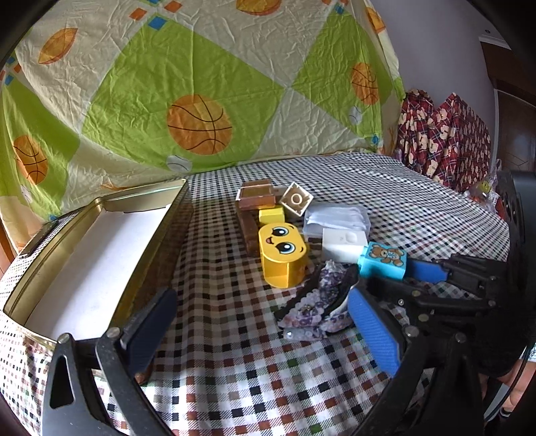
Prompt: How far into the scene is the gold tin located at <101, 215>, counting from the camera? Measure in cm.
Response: That's 29.3cm.

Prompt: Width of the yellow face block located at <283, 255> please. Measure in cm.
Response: Just about 3.9cm.

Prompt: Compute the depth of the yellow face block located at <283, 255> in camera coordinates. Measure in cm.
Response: It's 16.3cm away.

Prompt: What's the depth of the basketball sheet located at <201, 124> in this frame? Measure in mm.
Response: I'd estimate 423mm.

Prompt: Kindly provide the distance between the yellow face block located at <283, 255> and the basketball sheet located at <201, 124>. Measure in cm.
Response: It's about 40.5cm.

